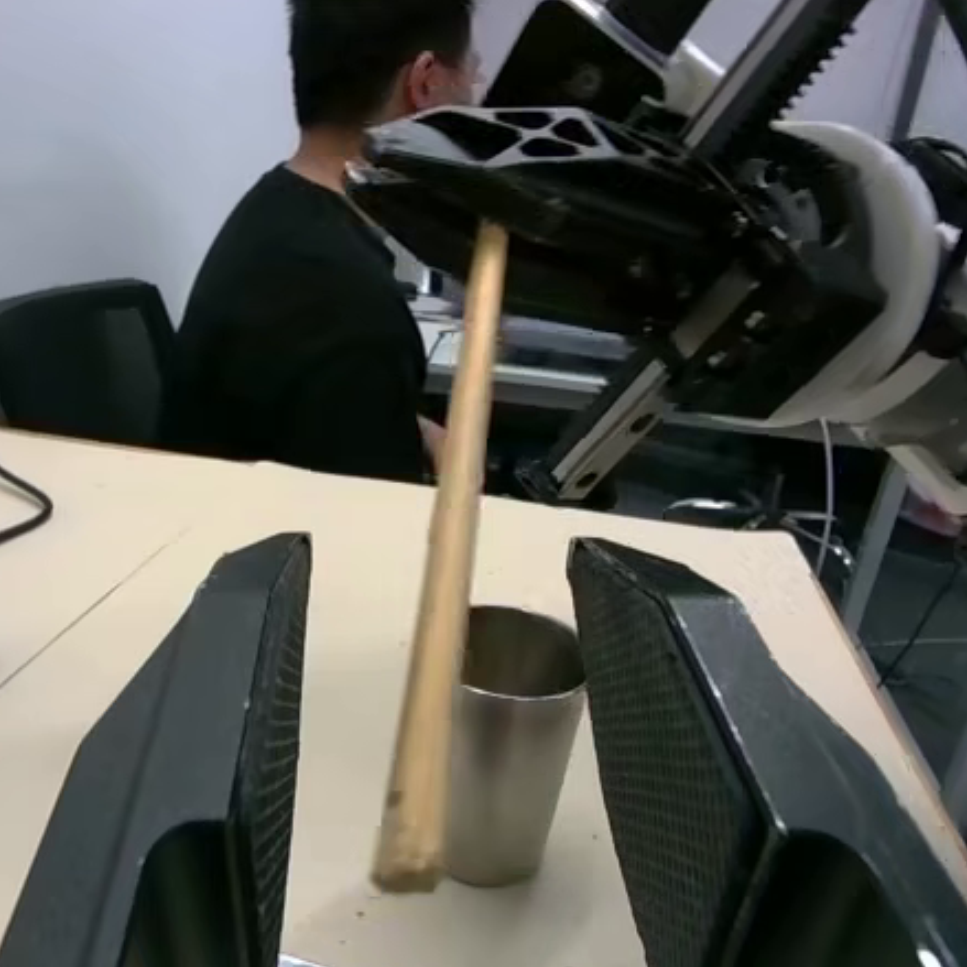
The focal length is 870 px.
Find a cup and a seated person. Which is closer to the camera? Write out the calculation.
Cup: at (514, 741), depth ≈ 27.9 cm
Seated person: at (313, 289), depth ≈ 87.9 cm
Depths: 27.9 < 87.9
Closer: cup
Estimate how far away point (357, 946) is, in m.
0.28
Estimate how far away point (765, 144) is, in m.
0.17
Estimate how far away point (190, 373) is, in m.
0.94
